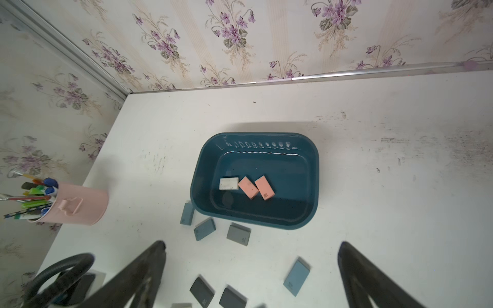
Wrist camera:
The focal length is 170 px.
<question>Which way should you move, and how far in each direction, so you point directly at the blue eraser at pixel (x=298, y=274)?</question>
<answer>Right: 8.5 cm / down: 21.5 cm</answer>
<question>Does the end effector have to travel left to line up with the pink eraser at pixel (x=264, y=187)?</question>
<answer>No</answer>
<question>What lateral offset separates the grey eraser at pixel (x=206, y=228) from the gripper's fingertips?</question>
<answer>Left: 9.2 cm</answer>
<question>How far left/right must the TCP travel to sit in line with the white eraser at pixel (x=228, y=183)?</question>
<answer>Left: 4.6 cm</answer>
<question>if the hand moves 36 cm straight ahead, does it still fall short of the white eraser at pixel (x=228, y=183)</question>
<answer>No</answer>
<question>What is the remaining forward travel for the fingers to reach the grey eraser at pixel (x=206, y=228)?</question>
<answer>20.1 cm</answer>
<question>If the end effector travels 30 cm straight along where it's pointed, does it stop short of the pink eraser at pixel (x=264, y=187)?</question>
<answer>No</answer>
